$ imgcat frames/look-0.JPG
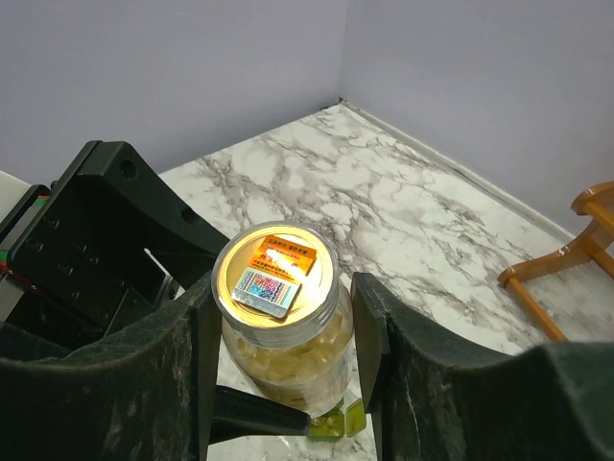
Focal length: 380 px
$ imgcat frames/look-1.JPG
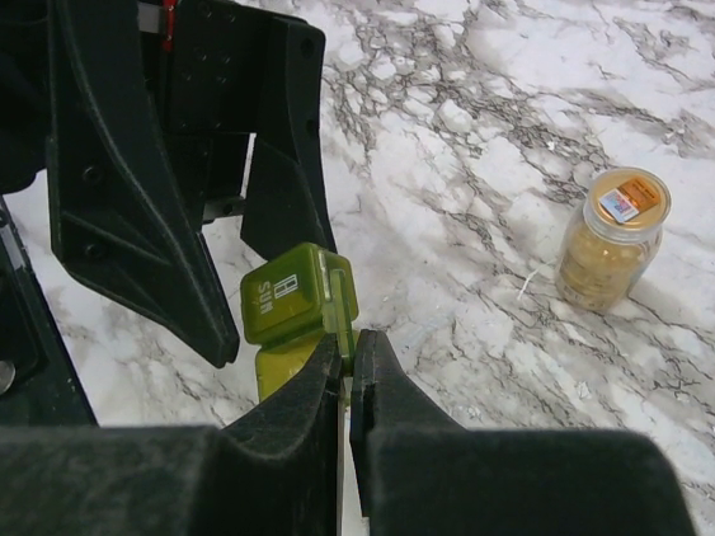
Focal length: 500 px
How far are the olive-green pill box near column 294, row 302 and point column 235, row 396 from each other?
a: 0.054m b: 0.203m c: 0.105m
b
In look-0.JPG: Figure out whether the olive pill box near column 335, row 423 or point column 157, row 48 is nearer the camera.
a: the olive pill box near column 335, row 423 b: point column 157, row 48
a
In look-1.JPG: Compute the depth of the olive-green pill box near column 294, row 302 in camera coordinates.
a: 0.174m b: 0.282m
a
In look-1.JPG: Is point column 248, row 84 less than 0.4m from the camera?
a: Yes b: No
a
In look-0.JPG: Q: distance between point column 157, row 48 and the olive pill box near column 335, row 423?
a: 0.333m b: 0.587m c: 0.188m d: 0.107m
b
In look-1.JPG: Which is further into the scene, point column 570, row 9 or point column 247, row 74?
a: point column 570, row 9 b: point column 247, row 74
a
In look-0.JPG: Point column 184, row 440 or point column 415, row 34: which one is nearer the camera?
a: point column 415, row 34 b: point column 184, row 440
b
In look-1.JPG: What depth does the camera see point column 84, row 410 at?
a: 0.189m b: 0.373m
b
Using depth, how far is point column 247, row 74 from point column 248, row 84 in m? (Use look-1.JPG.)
0.004m
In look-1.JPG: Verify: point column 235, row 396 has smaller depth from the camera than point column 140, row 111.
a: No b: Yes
a
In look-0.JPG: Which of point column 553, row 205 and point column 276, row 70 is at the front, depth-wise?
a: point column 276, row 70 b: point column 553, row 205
b
